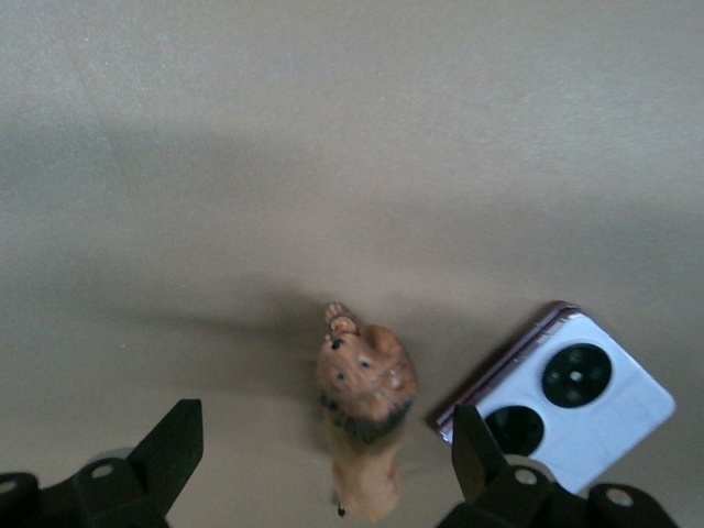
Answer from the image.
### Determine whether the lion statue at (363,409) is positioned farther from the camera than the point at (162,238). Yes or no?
No

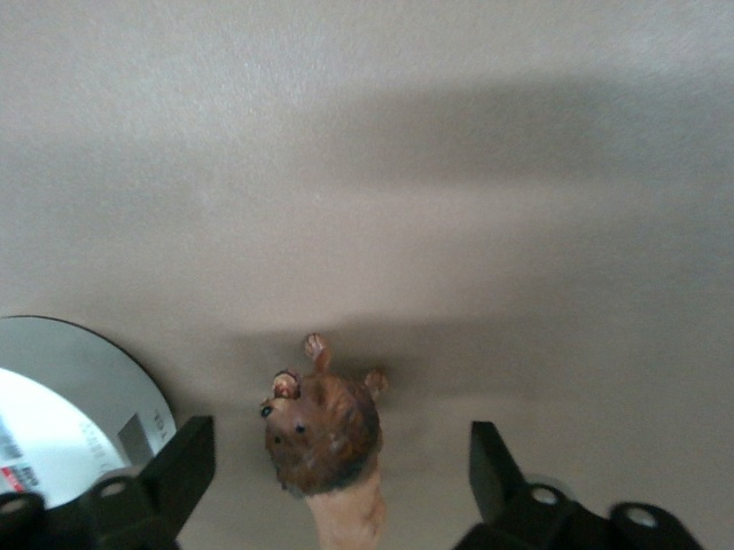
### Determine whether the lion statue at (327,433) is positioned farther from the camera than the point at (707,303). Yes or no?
No

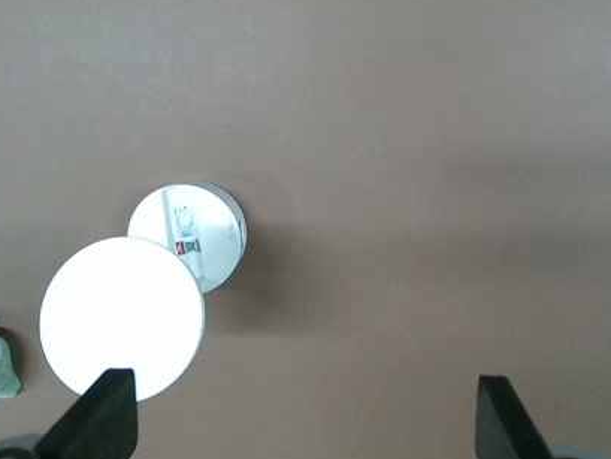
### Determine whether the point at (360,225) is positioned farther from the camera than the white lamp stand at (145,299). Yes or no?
Yes

